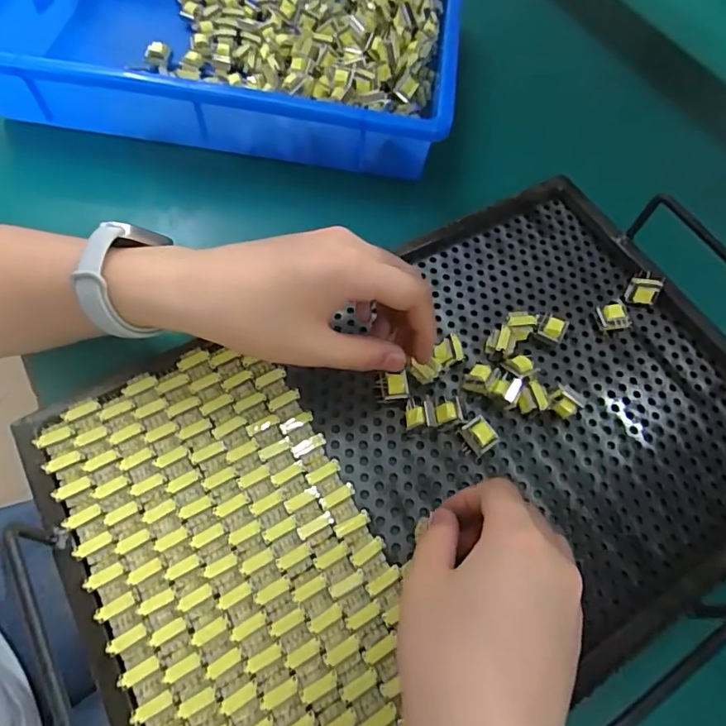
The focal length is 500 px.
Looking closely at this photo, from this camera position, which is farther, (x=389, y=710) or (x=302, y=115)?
(x=302, y=115)

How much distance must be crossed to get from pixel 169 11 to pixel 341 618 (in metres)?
0.54

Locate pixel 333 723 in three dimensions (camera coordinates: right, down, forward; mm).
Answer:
(-14, 168, 236)

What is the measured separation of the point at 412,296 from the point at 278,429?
0.363 feet

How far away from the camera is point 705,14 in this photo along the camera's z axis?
54.8cm

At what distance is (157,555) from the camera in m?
0.26

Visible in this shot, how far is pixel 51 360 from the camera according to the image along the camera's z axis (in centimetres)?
32.1

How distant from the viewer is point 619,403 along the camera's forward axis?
334 millimetres

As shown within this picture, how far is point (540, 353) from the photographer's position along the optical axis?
1.126ft

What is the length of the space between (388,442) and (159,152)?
303mm

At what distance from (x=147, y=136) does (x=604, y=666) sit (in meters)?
0.47

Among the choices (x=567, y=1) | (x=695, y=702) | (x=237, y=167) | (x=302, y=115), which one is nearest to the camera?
(x=695, y=702)

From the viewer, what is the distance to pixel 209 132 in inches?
15.35

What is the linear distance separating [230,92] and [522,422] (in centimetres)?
30.0

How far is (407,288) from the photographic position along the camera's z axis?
26.1 cm

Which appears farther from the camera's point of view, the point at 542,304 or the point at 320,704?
the point at 542,304

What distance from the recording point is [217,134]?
39.2 cm

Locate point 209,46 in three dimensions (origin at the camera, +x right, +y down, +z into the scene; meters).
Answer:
(-0.135, -0.278, 0.442)

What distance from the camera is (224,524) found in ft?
0.89

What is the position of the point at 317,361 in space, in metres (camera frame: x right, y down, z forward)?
(-0.024, -0.001, 0.268)

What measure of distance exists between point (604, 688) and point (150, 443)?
26.7 cm

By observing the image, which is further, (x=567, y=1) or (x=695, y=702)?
(x=567, y=1)

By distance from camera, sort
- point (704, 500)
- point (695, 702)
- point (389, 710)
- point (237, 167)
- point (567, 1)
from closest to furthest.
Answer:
point (389, 710) < point (695, 702) < point (704, 500) < point (237, 167) < point (567, 1)
